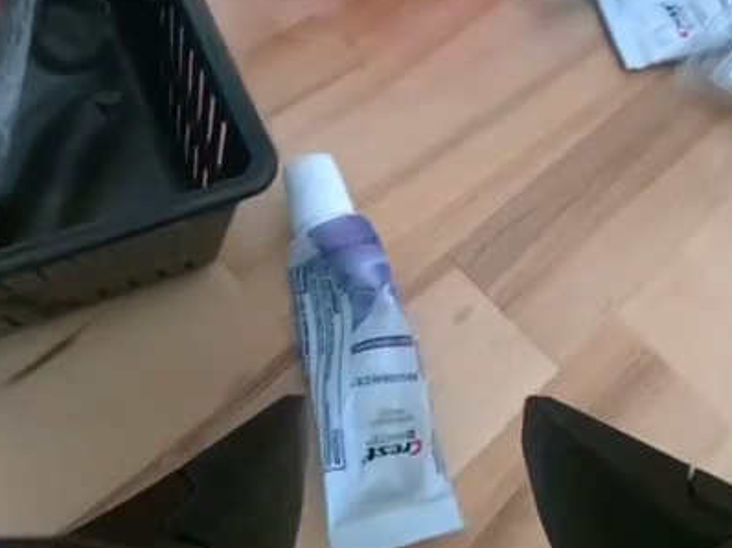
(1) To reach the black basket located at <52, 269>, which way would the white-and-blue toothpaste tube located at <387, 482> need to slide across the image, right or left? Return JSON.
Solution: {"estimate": "left"}
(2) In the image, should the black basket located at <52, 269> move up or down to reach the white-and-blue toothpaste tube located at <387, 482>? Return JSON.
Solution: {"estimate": "down"}
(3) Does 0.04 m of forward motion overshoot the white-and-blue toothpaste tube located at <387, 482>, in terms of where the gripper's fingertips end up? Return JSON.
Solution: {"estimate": true}
